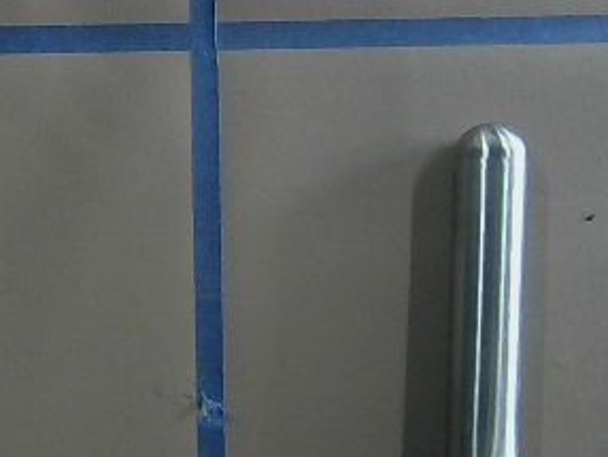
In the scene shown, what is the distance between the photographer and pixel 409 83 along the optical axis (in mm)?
352

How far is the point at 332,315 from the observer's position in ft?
1.171

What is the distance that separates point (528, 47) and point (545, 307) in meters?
0.092

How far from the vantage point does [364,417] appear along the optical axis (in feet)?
1.189

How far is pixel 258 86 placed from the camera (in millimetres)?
345

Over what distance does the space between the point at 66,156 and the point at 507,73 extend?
15.7cm

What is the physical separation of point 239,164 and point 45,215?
0.070 m

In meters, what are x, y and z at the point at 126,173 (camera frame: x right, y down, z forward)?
(-0.062, -0.019, 0.342)

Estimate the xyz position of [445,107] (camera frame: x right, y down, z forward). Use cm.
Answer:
(4.9, -4.3, 35.4)

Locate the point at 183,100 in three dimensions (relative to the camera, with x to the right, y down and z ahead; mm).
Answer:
(-42, -45, 342)

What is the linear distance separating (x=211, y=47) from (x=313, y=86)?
3.8 cm

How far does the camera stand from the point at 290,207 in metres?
0.351

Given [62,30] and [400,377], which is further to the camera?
[400,377]

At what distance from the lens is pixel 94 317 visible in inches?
13.63

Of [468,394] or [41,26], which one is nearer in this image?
[41,26]

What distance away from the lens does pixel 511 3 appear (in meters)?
0.353

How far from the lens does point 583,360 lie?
37.1 cm

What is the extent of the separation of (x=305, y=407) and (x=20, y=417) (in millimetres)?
101

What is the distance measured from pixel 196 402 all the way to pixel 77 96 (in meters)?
0.117

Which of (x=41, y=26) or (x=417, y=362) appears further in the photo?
(x=417, y=362)

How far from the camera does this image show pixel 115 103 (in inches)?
13.36
